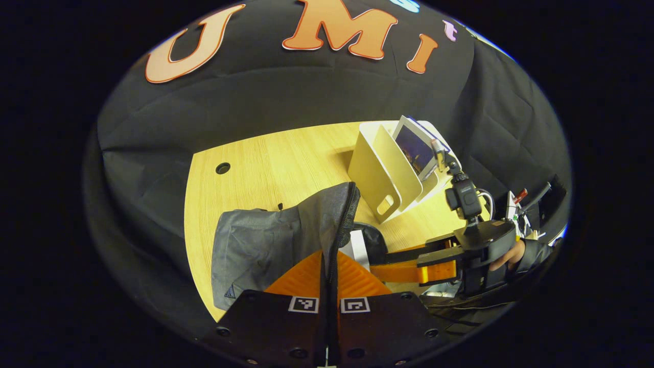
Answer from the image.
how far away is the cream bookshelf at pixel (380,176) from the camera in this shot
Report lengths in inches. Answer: About 15.1 inches
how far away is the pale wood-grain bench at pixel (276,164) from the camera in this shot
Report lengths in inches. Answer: About 21.4 inches
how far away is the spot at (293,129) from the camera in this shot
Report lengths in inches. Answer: About 26.3 inches
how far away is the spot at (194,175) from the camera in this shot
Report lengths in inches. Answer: About 18.5 inches
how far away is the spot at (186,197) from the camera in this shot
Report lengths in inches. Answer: About 16.3 inches
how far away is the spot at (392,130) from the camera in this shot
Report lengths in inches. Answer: About 18.4 inches
